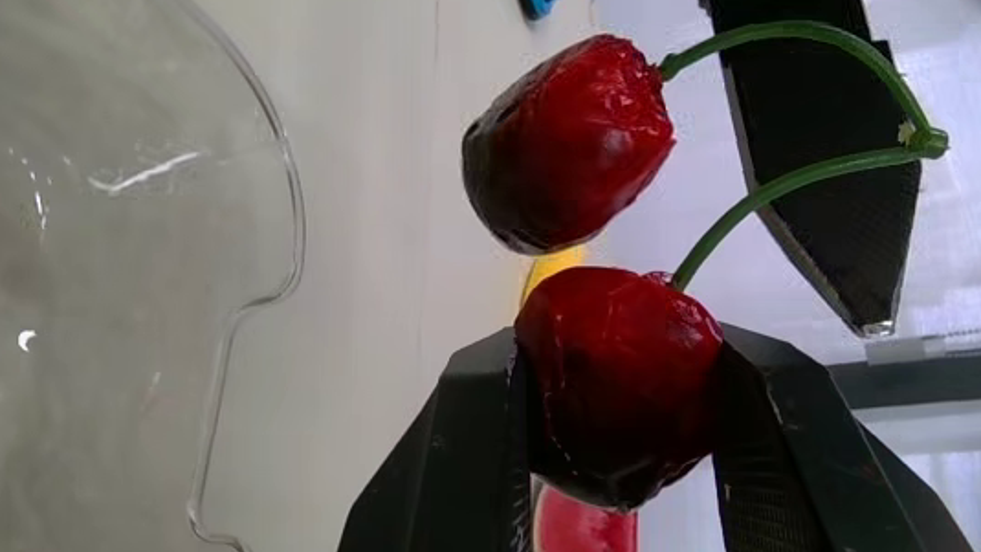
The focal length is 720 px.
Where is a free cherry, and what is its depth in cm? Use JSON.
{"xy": [567, 147], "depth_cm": 8.5}
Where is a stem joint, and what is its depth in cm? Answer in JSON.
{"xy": [934, 142], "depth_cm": 11.8}
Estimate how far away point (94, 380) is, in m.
0.191
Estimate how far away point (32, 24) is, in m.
0.193
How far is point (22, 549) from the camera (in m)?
0.168
